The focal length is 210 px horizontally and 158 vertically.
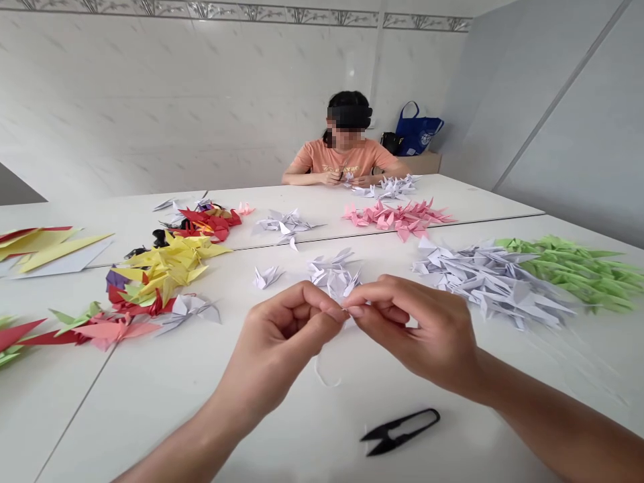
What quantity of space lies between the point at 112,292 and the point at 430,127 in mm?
2197

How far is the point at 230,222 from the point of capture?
669 millimetres

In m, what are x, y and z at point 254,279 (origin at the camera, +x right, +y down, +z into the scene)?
(-0.150, 0.112, 0.474)

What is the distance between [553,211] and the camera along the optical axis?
1.374 m

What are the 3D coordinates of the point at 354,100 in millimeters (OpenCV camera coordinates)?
(132, -756, 857)

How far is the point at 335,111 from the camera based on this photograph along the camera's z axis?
0.853 m

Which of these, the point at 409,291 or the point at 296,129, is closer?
the point at 409,291

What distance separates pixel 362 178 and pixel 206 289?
0.860 meters

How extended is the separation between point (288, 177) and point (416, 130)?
51.74 inches

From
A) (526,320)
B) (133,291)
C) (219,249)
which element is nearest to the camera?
(526,320)

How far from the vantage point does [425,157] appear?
1.946m

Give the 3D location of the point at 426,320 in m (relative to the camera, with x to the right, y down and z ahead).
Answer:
(0.063, 0.064, 0.128)

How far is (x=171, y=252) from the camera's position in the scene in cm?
51.0

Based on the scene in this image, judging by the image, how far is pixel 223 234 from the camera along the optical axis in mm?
639

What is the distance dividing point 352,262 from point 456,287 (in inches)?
8.62

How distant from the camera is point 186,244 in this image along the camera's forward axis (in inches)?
21.62

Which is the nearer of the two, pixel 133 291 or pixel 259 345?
pixel 259 345

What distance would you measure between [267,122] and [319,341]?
213.5 centimetres

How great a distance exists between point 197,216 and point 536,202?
195.9 centimetres

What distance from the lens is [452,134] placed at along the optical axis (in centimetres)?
177.8

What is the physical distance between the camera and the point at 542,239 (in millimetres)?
586

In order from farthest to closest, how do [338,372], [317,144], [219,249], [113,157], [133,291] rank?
1. [113,157]
2. [317,144]
3. [219,249]
4. [133,291]
5. [338,372]
